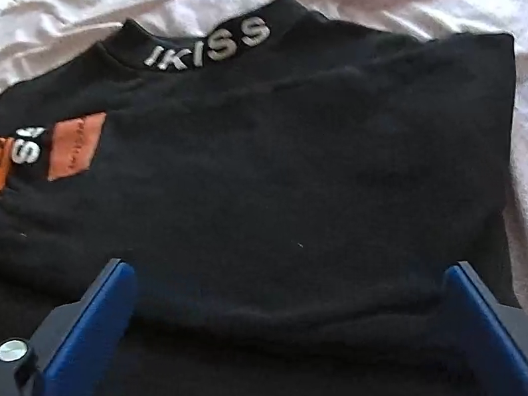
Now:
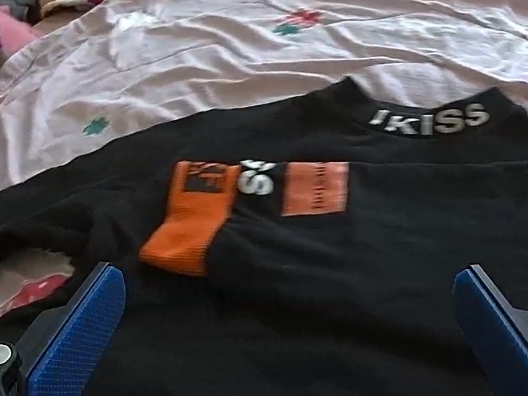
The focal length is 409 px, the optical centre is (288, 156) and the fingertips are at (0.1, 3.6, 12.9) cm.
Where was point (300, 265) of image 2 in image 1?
[36, 232]
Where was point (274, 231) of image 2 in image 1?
[27, 199]
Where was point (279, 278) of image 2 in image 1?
[14, 247]
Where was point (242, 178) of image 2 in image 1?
[14, 148]
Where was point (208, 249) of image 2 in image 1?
out of view
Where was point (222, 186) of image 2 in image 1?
[0, 160]
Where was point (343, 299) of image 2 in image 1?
[54, 266]
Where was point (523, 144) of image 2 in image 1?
[310, 56]
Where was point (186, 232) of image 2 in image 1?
out of view
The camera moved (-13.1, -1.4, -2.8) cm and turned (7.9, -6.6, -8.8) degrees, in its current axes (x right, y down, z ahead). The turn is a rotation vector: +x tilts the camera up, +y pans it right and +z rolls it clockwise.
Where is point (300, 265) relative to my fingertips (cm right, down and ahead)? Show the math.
Match in image 1: (36, 232)
Lens distortion: too large to triangulate
Depth ≈ 22.5 cm
Right of the camera ≈ 0.7 cm
Down from the camera ≈ 6.2 cm
Offset = (right, down, depth) - fingertips = (0.7, 6.2, 22.5) - (0.1, 3.6, 12.9) = (0.6, 2.6, 9.6) cm
Between the fingers? no
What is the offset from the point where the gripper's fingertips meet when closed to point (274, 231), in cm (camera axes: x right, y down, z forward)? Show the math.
Match in image 1: (27, 199)
Lens distortion: too large to triangulate
Depth ≈ 25.0 cm
Right of the camera = (x - centre x) · depth / focal length = (274 - 288) · 25.0 / 409 = -0.9 cm
Down from the camera = (y - centre y) · depth / focal length = (231 - 156) · 25.0 / 409 = 4.6 cm
Offset = (right, down, depth) - fingertips = (-0.9, 4.6, 25.0) - (0.1, 3.6, 12.9) = (-1.0, 1.0, 12.1) cm
Between the fingers? no
